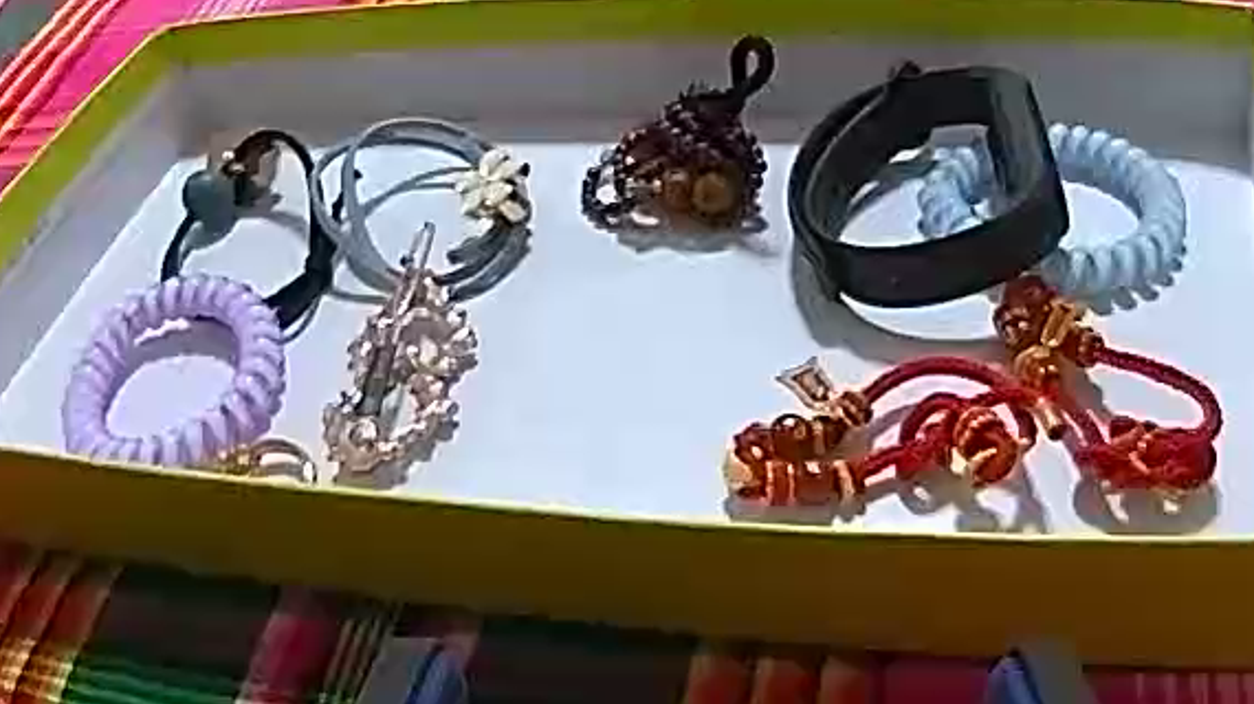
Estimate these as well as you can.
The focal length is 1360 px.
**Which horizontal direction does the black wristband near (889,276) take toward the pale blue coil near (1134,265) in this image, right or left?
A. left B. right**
B.

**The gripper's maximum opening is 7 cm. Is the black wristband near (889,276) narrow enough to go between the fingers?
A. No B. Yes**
B.

